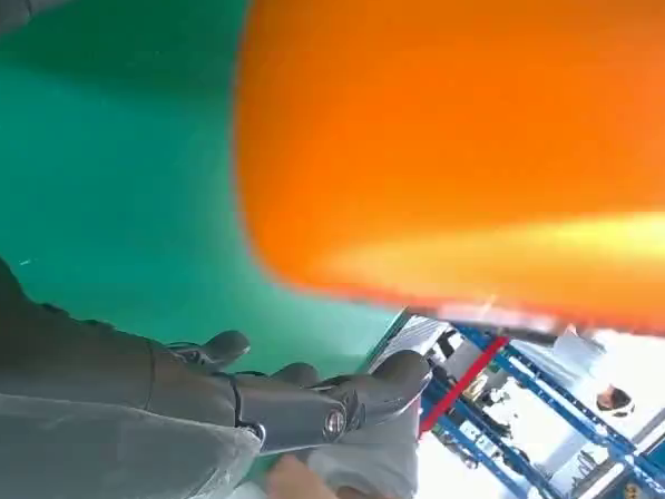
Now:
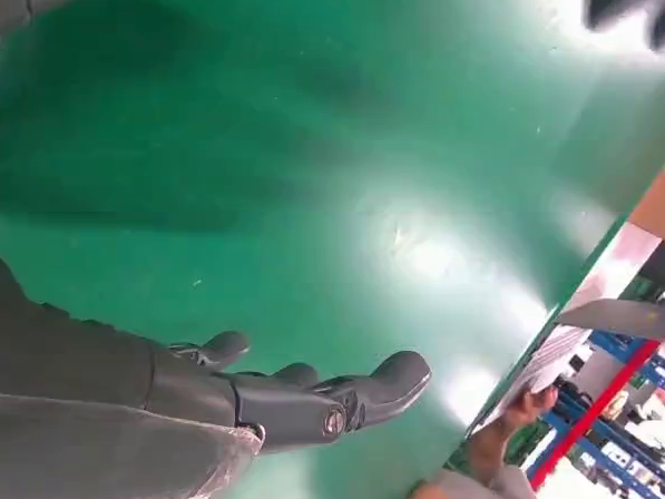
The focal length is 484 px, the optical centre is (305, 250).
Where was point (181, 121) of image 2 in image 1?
[2, 116]
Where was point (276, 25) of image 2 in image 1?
[102, 38]
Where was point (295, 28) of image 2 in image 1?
[123, 42]
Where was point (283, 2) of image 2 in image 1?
[109, 19]
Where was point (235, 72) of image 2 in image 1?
[60, 76]
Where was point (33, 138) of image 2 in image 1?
out of view
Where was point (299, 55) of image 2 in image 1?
[127, 65]
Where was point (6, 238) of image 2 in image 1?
out of view
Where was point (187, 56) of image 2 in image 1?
[7, 58]
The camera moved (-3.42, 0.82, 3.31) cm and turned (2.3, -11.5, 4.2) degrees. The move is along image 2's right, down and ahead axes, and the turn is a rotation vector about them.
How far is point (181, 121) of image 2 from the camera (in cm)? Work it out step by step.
In image 1: (2, 116)
Lens distortion: small
With the camera's turn undone = (2, 116) rotated by (-2.3, 11.5, -4.2) degrees = (118, 165)
Shift in x = 118 - 181 = -63 px
Pixels from centre = 118 - 305 = -187 px
Depth = (focal length · move right - pixels from centre · move ahead) / shift = (484 · (-3.42) - (-187) · 3.31) / (-63) = (-1655.28 - (-618.97)) / (-63) = -1036.31 / (-63) = 16.4 cm
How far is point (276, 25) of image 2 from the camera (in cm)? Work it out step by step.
In image 1: (102, 38)
Lens distortion: small
With the camera's turn undone = (102, 38) rotated by (-2.3, 11.5, -4.2) degrees = (198, 84)
Shift in x = 198 - 276 = -78 px
Pixels from centre = 198 - 305 = -107 px
Depth = (focal length · move right - pixels from centre · move ahead) / shift = (484 · (-3.42) - (-107) · 3.31) / (-78) = (-1655.28 - (-354.17)) / (-78) = -1301.11 / (-78) = 16.7 cm
